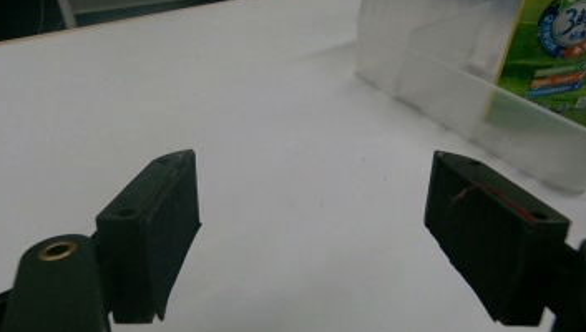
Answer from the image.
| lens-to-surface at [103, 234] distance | 6.4 centimetres. |
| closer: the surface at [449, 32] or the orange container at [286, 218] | Not in this picture. |
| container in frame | Y. |
